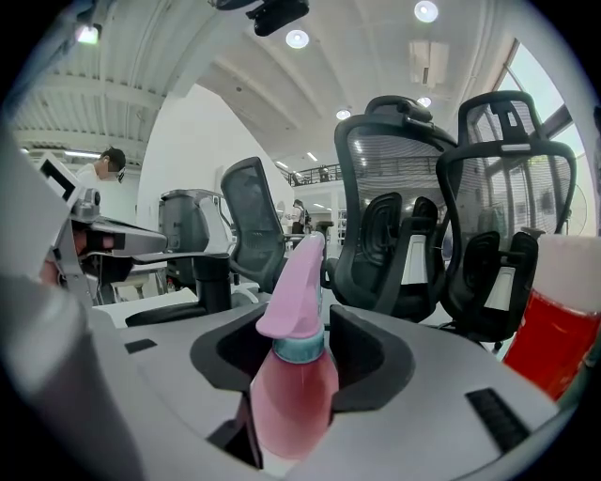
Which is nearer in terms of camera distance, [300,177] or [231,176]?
[231,176]

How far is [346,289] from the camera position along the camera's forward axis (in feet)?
1.45

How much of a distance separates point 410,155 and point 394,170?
8.0cm

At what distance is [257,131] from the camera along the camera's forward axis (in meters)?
5.30

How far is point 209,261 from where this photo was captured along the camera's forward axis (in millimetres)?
215

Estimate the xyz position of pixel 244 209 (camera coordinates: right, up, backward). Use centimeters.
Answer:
(-31.2, 15.5, -74.8)

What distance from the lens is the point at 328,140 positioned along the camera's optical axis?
5.03 meters

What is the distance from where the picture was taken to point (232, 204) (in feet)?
2.67

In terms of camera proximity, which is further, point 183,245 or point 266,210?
point 183,245

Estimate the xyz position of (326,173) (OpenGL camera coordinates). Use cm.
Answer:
(104.6, 268.6, -556.5)

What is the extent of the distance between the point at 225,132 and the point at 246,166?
10.335ft

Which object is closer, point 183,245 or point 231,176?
point 231,176

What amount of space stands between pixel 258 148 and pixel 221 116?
1.32 metres

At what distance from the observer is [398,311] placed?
15.19 inches

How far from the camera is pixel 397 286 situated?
0.37 meters

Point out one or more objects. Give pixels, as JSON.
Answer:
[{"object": "spray bottle", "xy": [296, 376]}]

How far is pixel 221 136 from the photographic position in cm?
241.5

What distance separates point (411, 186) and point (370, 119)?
0.833 ft
